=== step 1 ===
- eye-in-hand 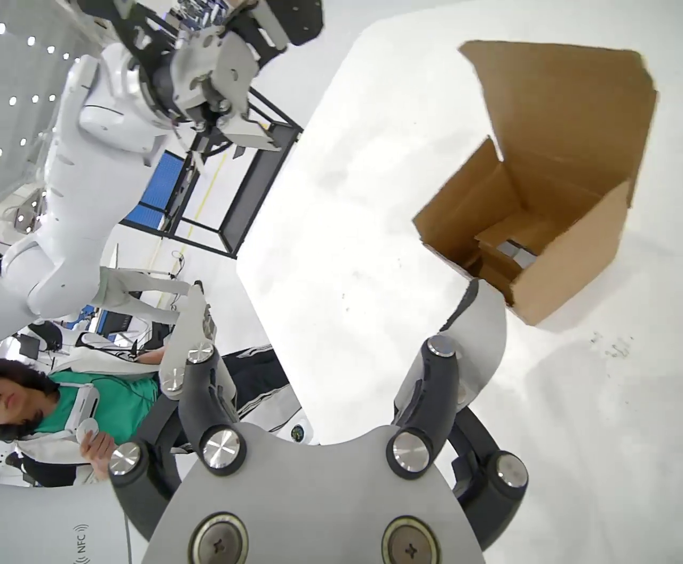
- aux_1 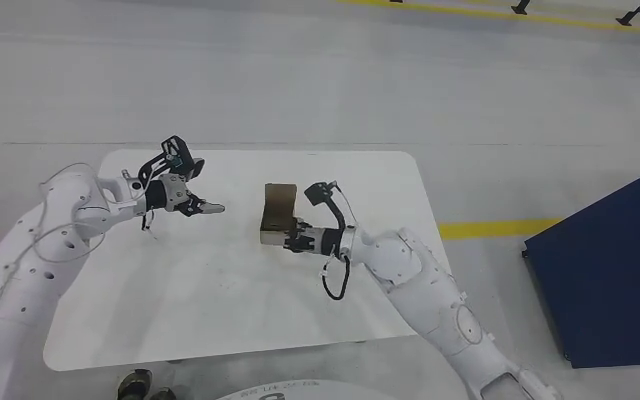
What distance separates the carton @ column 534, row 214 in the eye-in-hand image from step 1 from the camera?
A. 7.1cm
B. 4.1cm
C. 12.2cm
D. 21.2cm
D

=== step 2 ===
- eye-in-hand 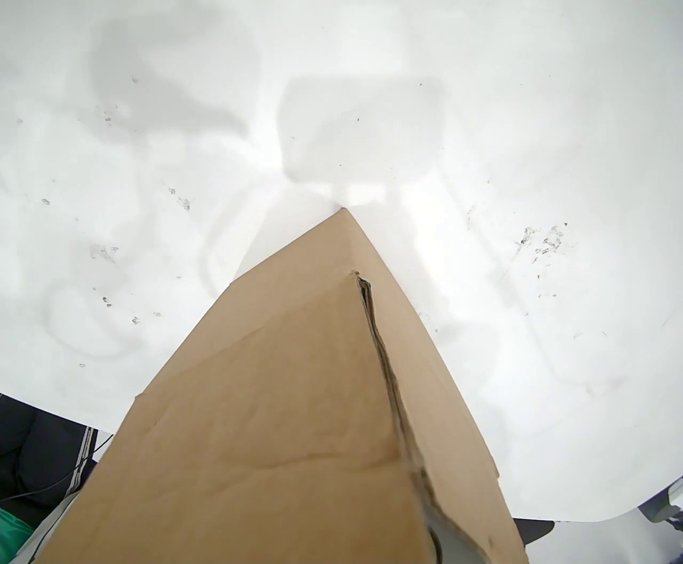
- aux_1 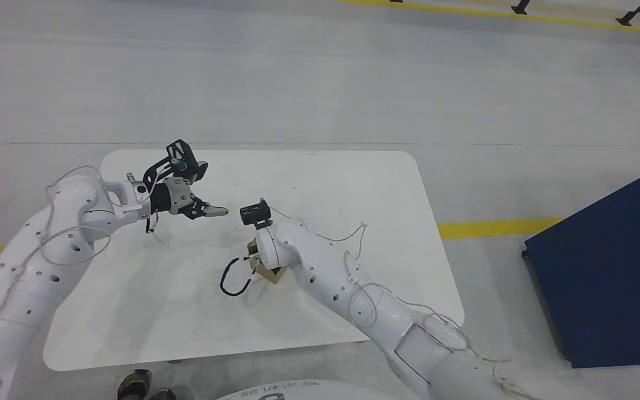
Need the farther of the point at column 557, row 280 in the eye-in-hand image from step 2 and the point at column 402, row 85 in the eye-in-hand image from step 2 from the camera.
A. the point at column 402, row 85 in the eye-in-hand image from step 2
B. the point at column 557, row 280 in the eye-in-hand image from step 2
B

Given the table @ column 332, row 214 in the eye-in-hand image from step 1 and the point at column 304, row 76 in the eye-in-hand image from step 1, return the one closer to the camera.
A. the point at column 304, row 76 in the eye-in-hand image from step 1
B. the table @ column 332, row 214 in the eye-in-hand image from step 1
B

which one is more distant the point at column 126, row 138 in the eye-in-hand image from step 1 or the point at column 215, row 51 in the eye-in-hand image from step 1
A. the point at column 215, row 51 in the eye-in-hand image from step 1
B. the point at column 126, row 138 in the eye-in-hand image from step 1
B

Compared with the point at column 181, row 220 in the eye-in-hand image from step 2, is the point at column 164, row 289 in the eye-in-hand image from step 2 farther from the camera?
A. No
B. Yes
B

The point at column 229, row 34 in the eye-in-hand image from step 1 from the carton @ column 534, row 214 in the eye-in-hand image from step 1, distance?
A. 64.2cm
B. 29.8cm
B

